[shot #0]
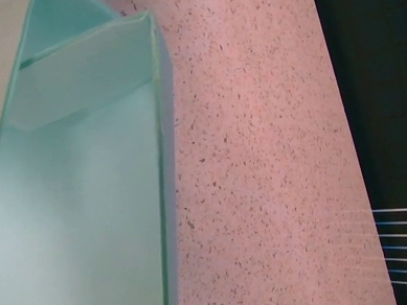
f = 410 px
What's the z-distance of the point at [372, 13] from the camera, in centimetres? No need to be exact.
46cm
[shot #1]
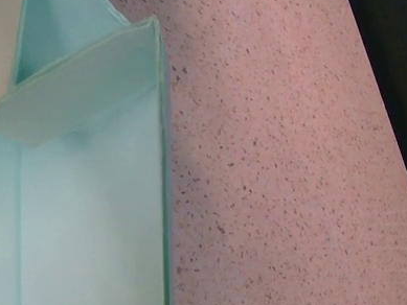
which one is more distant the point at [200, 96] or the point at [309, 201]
The point at [309, 201]
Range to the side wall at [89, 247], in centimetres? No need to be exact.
15cm
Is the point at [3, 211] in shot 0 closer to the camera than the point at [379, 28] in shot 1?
Yes
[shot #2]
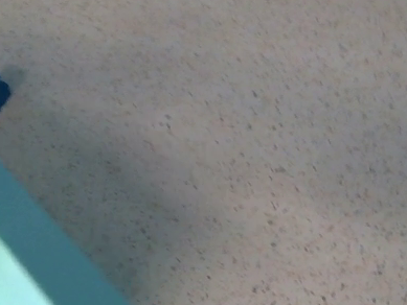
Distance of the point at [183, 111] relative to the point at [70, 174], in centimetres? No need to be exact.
12cm
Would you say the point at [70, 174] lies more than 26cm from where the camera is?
Yes
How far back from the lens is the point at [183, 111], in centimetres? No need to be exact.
37cm
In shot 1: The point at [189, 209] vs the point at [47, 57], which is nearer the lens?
The point at [47, 57]
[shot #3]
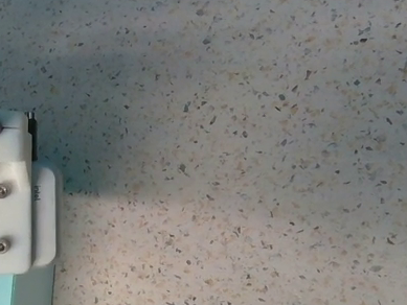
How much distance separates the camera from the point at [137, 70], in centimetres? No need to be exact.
23cm
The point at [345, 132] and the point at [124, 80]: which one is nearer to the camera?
The point at [345, 132]
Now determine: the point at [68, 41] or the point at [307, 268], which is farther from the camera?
The point at [68, 41]
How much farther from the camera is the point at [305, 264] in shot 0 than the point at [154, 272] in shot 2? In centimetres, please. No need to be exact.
7cm
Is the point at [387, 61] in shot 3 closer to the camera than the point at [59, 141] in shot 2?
Yes
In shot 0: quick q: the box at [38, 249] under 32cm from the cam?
Yes
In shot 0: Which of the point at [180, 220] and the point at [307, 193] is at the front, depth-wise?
The point at [180, 220]
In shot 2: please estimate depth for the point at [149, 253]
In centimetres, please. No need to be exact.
32cm
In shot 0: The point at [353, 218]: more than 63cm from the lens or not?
No
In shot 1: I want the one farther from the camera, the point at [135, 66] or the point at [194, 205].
The point at [194, 205]
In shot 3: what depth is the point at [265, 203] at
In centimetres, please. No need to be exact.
19cm
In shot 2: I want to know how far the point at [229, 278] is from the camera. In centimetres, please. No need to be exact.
30cm
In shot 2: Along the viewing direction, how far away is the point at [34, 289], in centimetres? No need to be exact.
17cm
